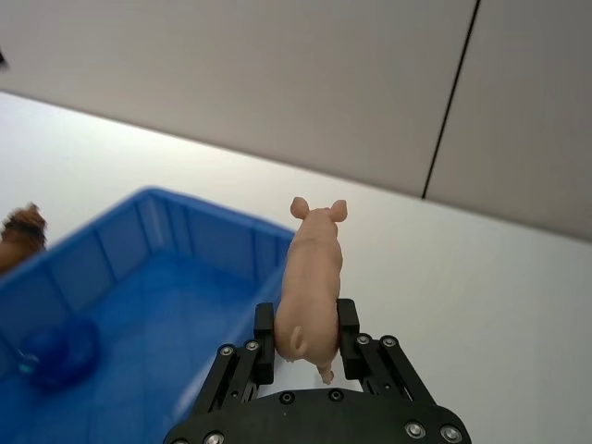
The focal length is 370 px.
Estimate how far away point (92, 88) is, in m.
0.64
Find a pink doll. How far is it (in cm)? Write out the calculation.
Position in the image: (314, 275)
Edge pixels: (282, 287), (339, 291)
Size in the image = √((339 - 282)² + (291 - 287)²) = 57 px
Actual size ≈ 2.7 cm
Distance from the camera = focal length × actual size / size in the image = 370 × 2.7 / 57 = 17.5 cm
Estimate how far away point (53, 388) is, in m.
0.26
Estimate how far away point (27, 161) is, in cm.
53.5
